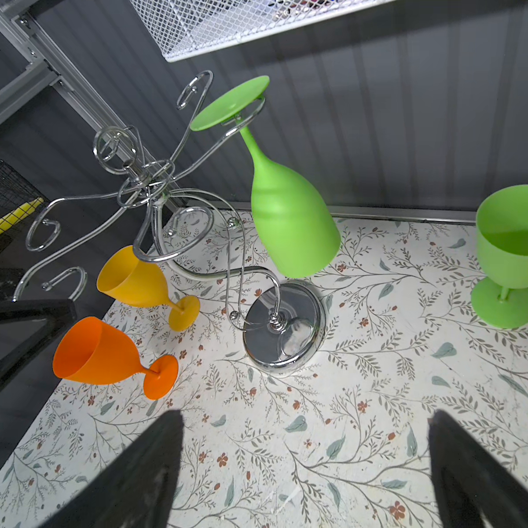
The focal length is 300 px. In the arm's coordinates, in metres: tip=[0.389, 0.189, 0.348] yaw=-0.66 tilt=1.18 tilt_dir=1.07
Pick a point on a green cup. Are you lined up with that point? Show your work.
Green cup: pixel (524, 246)
Going straight down, the gripper lands at: (401, 488)
Offset right in the picture ≈ 0.190 m
Offset up in the picture ≈ 0.202 m
Picture right, in the arm's axes = (cos(yaw), sin(yaw)) = (cos(-0.66), sin(-0.66)) = (0.790, -0.613)
Picture up, in the arm's axes = (-sin(yaw), cos(yaw)) = (0.613, 0.790)
Move = offset right × picture right + offset up × picture up = 0.190 × (0.790, -0.613) + 0.202 × (0.613, 0.790) = (0.274, 0.043) m
Goal = tip + move = (0.389, 0.189) + (0.274, 0.043) = (0.663, 0.232) m
Length of the move = √(0.274² + 0.043²) = 0.277 m
Lined up (within 0.02 m)? 0.277 ≥ 0.02, so no
